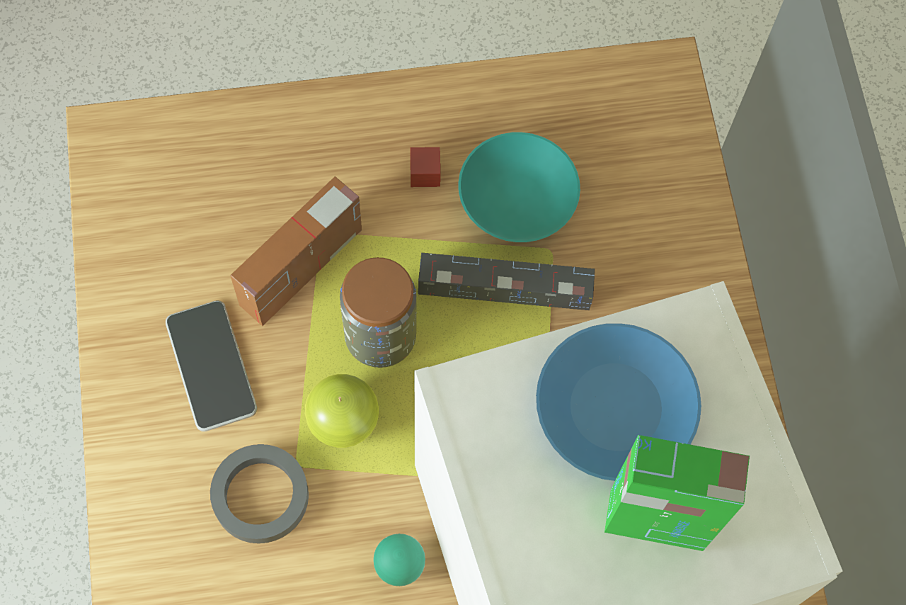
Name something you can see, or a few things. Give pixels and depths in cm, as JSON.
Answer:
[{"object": "box", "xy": [506, 281], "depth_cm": 170.0}, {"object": "cube", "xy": [425, 166], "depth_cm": 176.1}]

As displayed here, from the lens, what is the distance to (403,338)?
1638 mm

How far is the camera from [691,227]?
5.840ft

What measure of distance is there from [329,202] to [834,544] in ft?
2.655

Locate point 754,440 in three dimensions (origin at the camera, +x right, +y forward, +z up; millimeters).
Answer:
(276, 1336, -126)

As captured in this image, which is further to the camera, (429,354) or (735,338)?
(429,354)

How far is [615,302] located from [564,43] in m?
1.294

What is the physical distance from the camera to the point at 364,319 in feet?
5.155

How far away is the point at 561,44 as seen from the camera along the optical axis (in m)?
2.926

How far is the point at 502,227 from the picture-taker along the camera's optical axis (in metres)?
1.765

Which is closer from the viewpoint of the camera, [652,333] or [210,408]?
[652,333]

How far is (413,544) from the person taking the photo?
158.0cm

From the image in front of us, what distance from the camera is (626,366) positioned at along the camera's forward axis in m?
1.355

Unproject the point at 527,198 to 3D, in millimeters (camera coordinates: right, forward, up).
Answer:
(91, 1785, 127)

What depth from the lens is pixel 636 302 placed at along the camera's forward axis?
68.60 inches

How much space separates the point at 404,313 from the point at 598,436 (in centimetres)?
33.1

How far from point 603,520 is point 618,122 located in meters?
0.676
